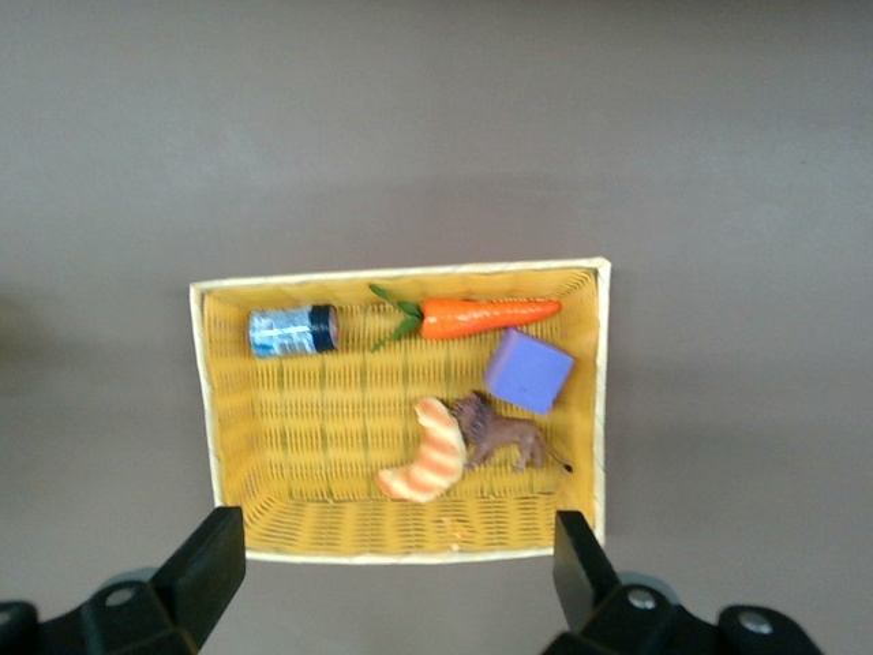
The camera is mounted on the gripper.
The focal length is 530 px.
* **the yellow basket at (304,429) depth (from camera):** 57.0 cm
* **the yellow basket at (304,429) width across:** 38.0 cm
